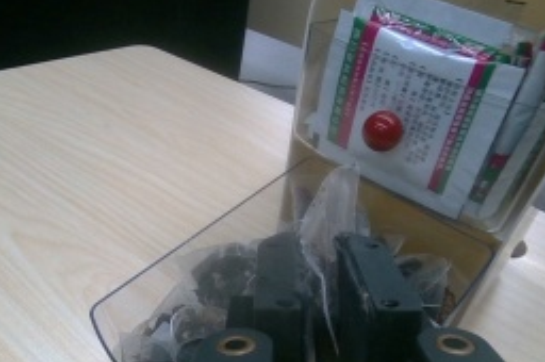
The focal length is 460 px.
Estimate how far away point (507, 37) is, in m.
0.185
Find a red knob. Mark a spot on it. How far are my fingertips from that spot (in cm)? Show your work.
Where the fingertips would meet: pixel (310, 265), depth ≈ 11.2 cm
Red knob: pixel (382, 130), depth ≈ 19.6 cm
Forward = object depth - fingertip depth = 19.6 - 11.2 = 8.4 cm
Right of the fingertips ≈ 3.7 cm
Down from the fingertips ≈ -5.2 cm
Distance = sqrt(forward^2 + right^2 + down^2) = sqrt(8.4^2 + 3.7^2 + (-5.2)^2) = 10.5 cm
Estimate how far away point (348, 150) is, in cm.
22.6
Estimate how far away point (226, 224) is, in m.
0.244
